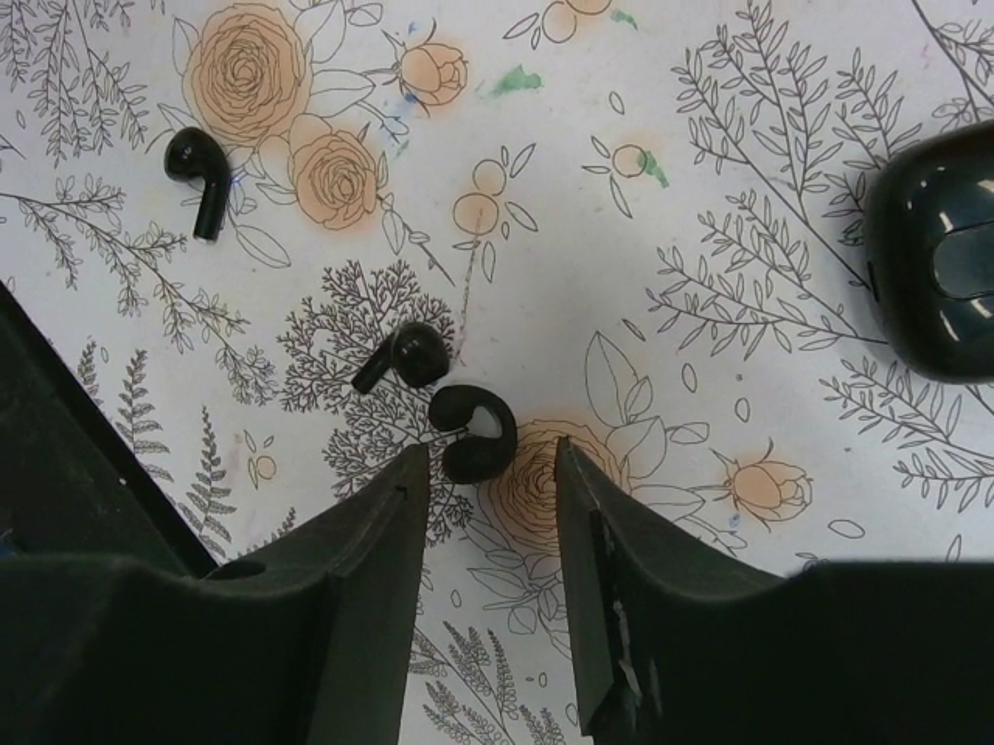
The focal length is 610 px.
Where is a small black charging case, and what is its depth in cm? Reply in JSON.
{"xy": [929, 205], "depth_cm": 12.1}
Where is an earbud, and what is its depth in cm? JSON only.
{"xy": [194, 155], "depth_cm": 17.2}
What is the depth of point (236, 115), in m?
0.177
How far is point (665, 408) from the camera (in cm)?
16.0
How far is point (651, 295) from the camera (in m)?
0.157
